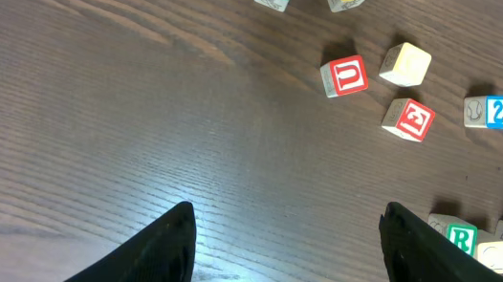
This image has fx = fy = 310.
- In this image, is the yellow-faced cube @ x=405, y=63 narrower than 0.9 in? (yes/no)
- No.
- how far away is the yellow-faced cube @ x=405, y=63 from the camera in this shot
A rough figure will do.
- 11 in.
